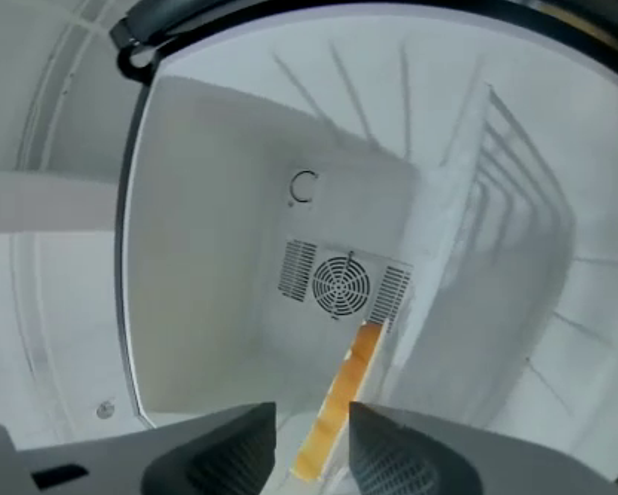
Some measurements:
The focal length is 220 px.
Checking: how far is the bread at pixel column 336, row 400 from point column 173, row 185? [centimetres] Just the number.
22.6

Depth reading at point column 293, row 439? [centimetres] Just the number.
20.1

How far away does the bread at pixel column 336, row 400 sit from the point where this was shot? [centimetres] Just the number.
12.6

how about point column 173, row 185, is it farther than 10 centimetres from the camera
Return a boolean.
true

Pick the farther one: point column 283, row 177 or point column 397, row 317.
point column 283, row 177

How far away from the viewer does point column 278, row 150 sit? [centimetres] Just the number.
30.0

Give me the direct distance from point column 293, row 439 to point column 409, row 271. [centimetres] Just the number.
24.7

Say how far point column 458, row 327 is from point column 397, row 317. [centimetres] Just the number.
7.7

